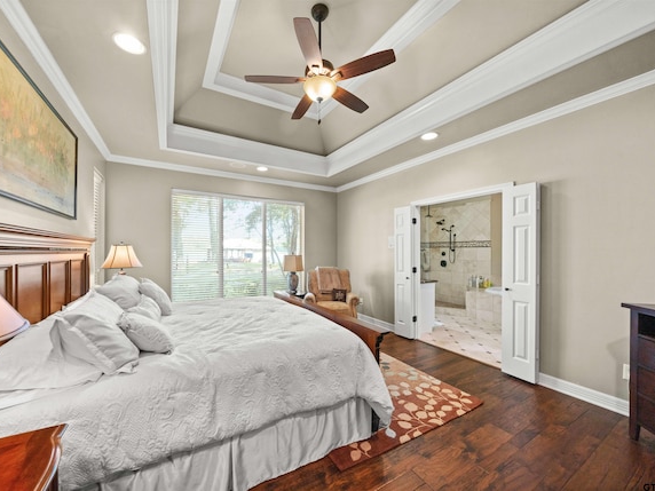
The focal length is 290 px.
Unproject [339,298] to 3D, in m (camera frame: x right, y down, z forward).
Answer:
(0.18, 0.84, 4.55)

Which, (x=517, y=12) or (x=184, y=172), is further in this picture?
(x=184, y=172)

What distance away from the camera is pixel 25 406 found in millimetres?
1110

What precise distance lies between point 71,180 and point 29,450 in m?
2.49

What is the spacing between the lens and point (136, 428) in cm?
125

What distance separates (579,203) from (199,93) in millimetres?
4123

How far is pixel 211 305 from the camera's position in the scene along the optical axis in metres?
2.93

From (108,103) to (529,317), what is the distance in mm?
4459

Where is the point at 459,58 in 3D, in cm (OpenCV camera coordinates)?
(120, -170, 266)

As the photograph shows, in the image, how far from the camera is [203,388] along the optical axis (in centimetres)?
143

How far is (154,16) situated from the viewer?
5.16 feet

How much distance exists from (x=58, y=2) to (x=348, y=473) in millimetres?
3118

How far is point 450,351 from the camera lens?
3737mm

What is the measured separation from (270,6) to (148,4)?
1.21 metres

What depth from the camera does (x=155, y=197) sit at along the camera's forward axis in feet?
13.3

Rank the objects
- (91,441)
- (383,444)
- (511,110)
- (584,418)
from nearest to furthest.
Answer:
1. (91,441)
2. (383,444)
3. (584,418)
4. (511,110)

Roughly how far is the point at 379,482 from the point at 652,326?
215 cm

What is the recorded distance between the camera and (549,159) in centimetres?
286

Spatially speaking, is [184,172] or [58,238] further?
[184,172]

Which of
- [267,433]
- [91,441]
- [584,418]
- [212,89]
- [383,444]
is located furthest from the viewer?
[212,89]

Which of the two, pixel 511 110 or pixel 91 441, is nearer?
pixel 91 441

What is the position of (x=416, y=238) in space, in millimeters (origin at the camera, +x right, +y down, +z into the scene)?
(1281, -101, 4241)

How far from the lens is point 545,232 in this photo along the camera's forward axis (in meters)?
2.90
